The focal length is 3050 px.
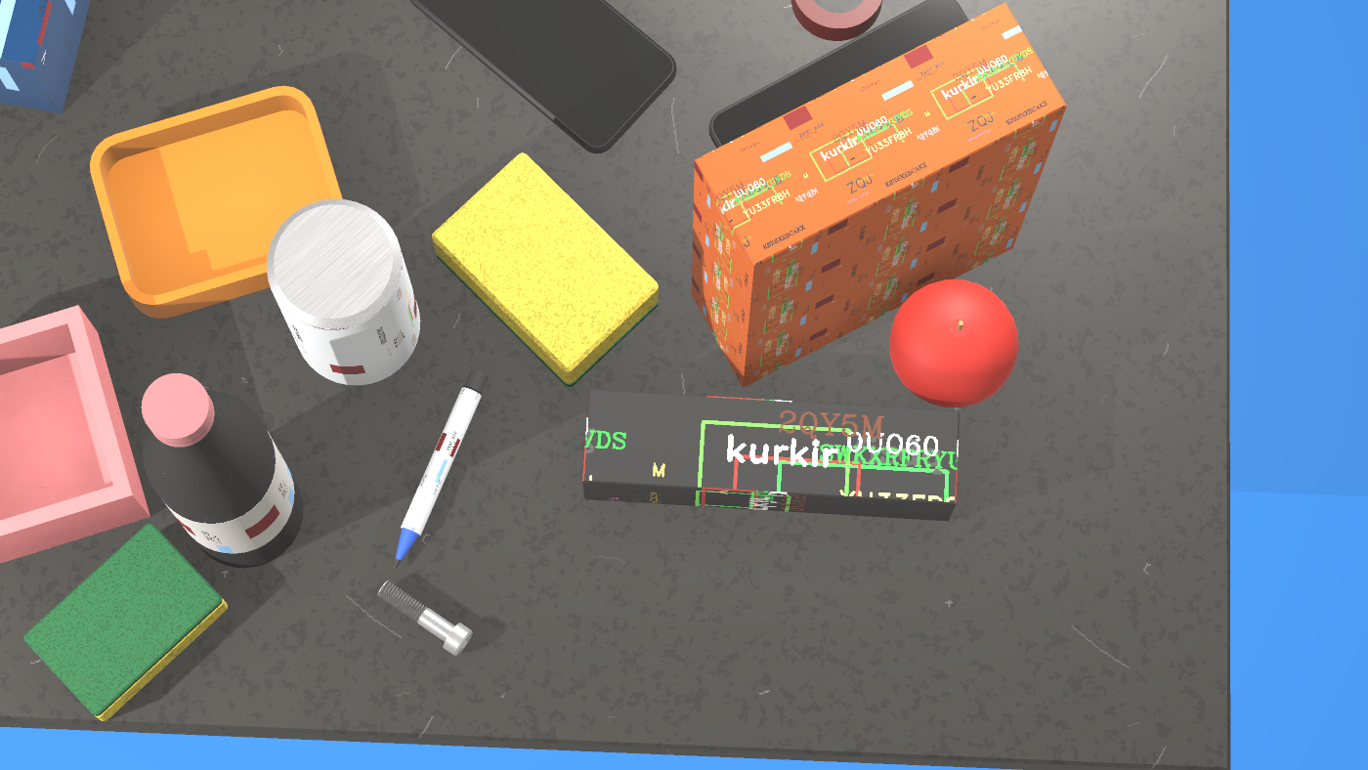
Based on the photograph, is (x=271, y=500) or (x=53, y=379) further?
(x=53, y=379)

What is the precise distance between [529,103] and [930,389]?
0.272 metres

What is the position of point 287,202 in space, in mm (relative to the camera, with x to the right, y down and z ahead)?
(-210, -97, 1618)

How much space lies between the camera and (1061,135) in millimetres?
1632

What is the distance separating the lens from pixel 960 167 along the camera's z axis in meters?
1.400

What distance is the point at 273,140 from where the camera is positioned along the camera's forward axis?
5.337 ft

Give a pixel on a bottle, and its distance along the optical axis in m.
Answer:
(219, 472), 1.415 m

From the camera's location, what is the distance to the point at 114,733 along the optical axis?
229.2 centimetres

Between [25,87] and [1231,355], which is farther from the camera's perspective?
[1231,355]

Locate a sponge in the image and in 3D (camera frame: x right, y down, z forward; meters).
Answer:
(125, 622), at (-0.282, 0.120, 1.540)

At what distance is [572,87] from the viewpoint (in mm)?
1629

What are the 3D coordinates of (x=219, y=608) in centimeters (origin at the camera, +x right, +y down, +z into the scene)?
(-23.6, 11.4, 155.2)

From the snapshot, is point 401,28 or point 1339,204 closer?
point 401,28

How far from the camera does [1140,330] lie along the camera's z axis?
1606 mm

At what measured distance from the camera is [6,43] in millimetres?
1562

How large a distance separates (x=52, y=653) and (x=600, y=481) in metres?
0.289

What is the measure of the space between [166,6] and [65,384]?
0.708 ft

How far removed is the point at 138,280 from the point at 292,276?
15.6cm

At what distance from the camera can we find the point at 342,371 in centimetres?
156.5
